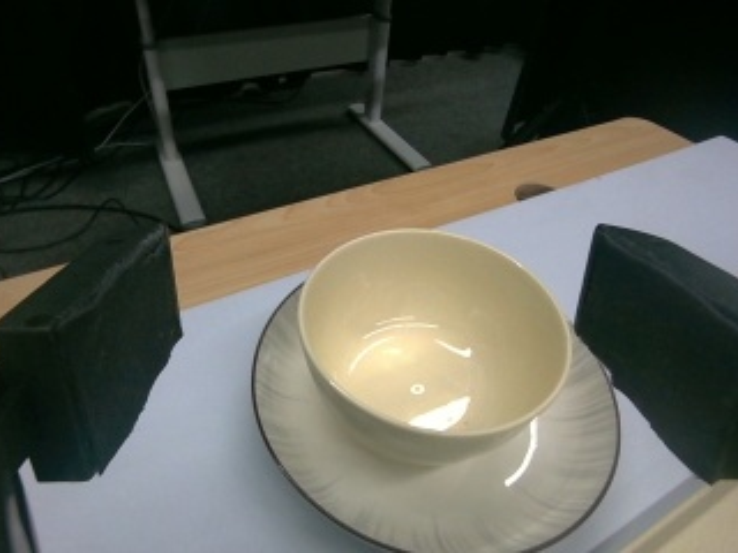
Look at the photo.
Operator: From the camera's point of view, which is nearer: point 58,510 or the bowl at 434,335? Answer in a sentence.
Robot: Between point 58,510 and the bowl at 434,335, the one more in the foreground is point 58,510.
Operator: What is the distance between the camera and point 197,33? No need to be exact. Answer in a sentence.
Robot: Relative to the camera, point 197,33 sits at a depth of 55 inches.
Operator: quick q: point 310,54 farther from cam than point 12,222?
Robot: yes
